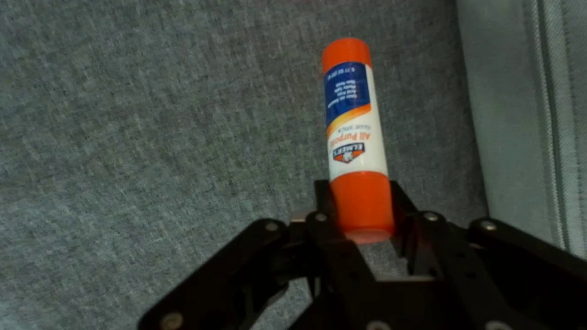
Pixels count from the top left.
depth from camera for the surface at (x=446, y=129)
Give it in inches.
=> 11.3
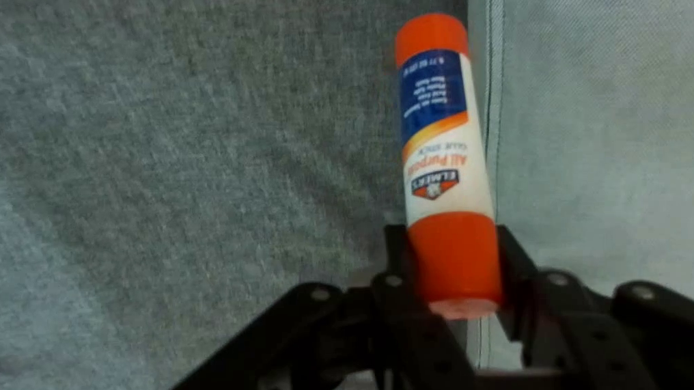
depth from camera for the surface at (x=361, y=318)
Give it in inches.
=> 4.7
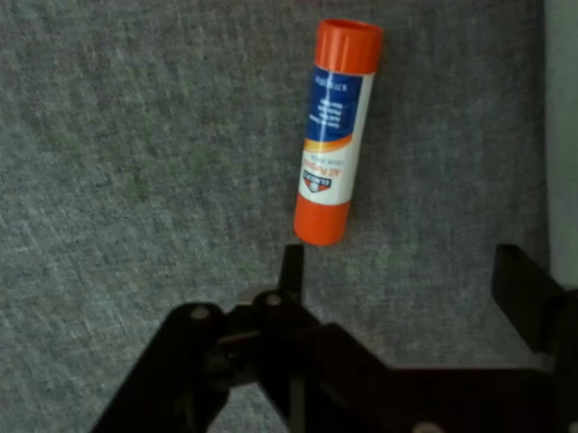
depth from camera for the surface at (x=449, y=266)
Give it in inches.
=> 10.2
